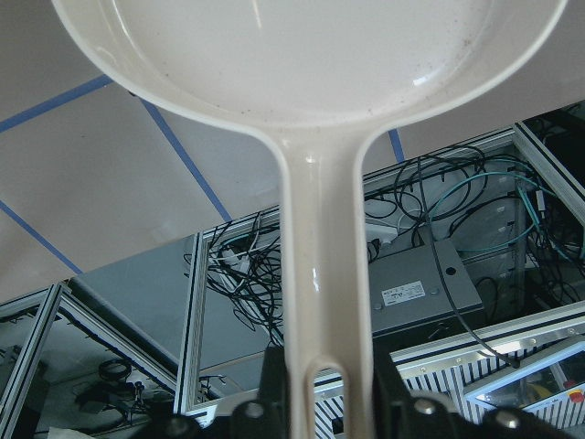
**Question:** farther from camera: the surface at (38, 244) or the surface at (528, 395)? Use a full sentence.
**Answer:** In this photo, of the surface at (38, 244) and the surface at (528, 395), the more distant one is the surface at (528, 395).

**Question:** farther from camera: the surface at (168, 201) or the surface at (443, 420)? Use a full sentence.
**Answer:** In this photo, of the surface at (168, 201) and the surface at (443, 420), the more distant one is the surface at (168, 201).

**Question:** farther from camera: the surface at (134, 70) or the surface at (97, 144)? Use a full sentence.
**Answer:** In this photo, of the surface at (134, 70) and the surface at (97, 144), the more distant one is the surface at (97, 144).

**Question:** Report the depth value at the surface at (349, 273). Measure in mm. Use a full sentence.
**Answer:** The distance from the camera to the surface at (349, 273) is 153 mm.

